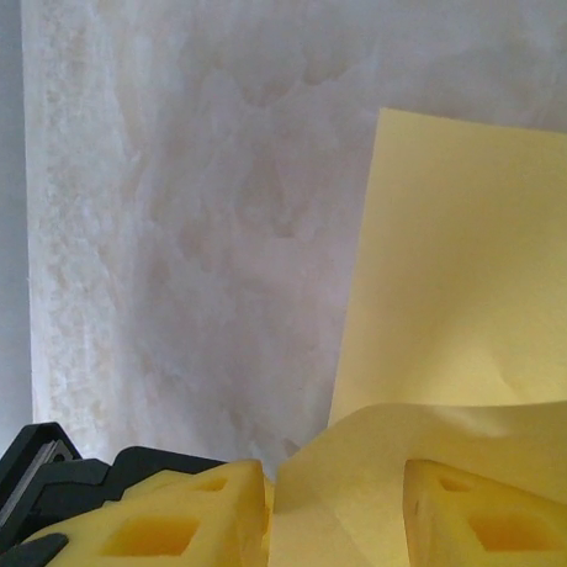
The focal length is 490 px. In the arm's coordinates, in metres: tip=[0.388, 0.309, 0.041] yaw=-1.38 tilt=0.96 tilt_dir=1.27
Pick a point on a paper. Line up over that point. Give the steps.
Paper: pixel (541, 274)
Spot straight below the gripper: (422, 453)
Gap right in the picture ≈ 0.025 m
Gap up in the picture ≈ 0.041 m
Picture right, in the arm's axes = (cos(yaw), sin(yaw)) = (cos(-1.38), sin(-1.38)) = (0.190, -0.982)
Picture up, in the arm's axes = (-sin(yaw), cos(yaw)) = (0.982, 0.190)
Move = gap right × picture right + gap up × picture up = 0.025 × (0.190, -0.982) + 0.041 × (0.982, 0.190) = (0.045, -0.017) m
New position = tip + move = (0.388, 0.309) + (0.045, -0.017) = (0.433, 0.292) m
Distance to move = √(0.045² + (-0.017)²) = 0.048 m
Lined up before the move (within 0.02 m)? 0.048 ≥ 0.02, so no
